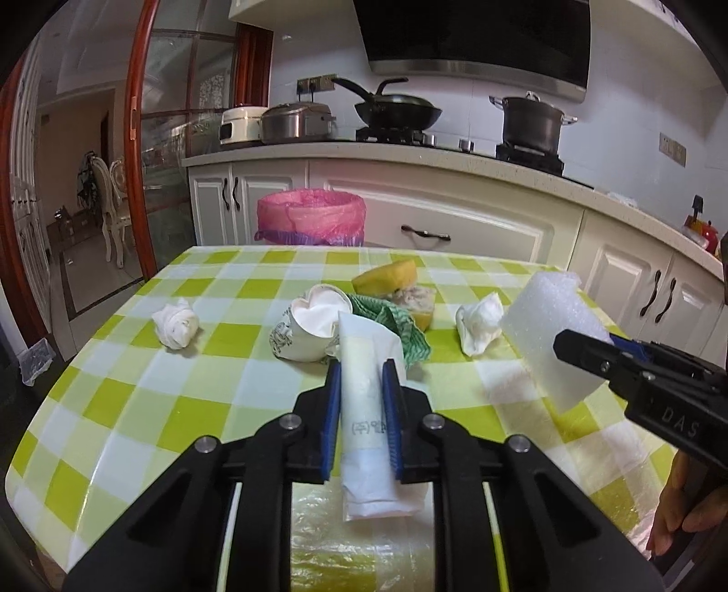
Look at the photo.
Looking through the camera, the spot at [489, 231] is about 599 mm away.
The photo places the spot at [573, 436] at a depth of 180 mm.
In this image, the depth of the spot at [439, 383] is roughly 245 mm.
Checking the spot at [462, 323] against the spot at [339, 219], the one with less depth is the spot at [462, 323].
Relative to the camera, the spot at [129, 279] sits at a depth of 1634 mm.
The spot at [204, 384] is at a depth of 222 mm.
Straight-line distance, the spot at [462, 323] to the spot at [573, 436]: 169 mm.
